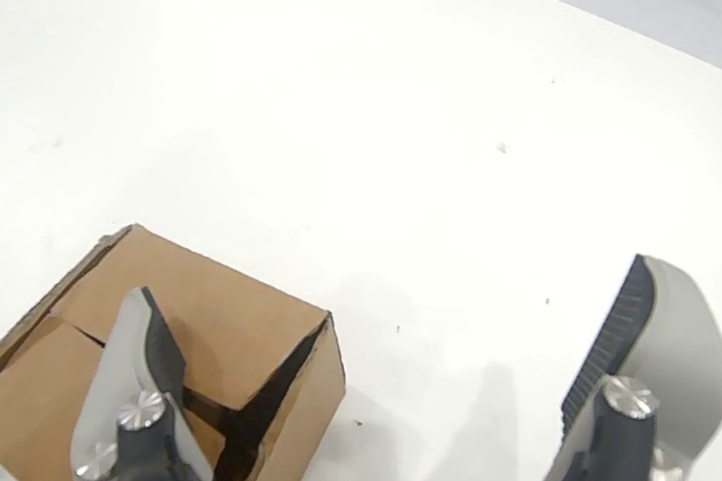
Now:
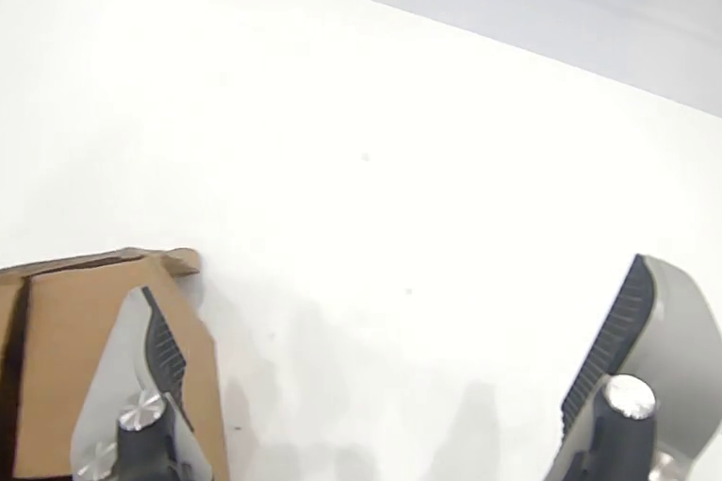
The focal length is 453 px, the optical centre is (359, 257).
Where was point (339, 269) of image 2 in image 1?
[472, 265]
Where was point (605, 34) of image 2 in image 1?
[718, 44]
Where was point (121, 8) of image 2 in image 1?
out of view
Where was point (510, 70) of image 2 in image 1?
[662, 69]
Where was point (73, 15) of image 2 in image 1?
out of view
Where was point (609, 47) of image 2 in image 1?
[720, 58]
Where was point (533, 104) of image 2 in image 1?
[688, 109]
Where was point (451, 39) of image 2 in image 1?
[597, 29]
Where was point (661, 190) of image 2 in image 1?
out of view
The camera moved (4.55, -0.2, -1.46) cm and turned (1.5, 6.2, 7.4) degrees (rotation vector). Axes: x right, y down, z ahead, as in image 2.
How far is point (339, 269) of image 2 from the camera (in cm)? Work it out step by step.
Match in image 1: (472, 265)
Lens distortion: small
Corrected for the turn = (472, 265) rotated by (-1.5, -6.2, -7.4) degrees = (422, 265)
Disparity in x = 422 - 339 = 83 px
Pixels from centre = 422 - 359 = 63 px
Depth = (focal length * move right - pixels from centre * move ahead) / disparity = (453 * 4.55 - 63 * (-1.46)) / 83 = (2061.15 - (-91.98)) / 83 = 2153.13 / 83 = 25.9 cm
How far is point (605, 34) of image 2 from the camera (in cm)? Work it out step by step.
Match in image 1: (718, 44)
Lens distortion: too large to triangulate
Estimated depth ~ 162.4 cm
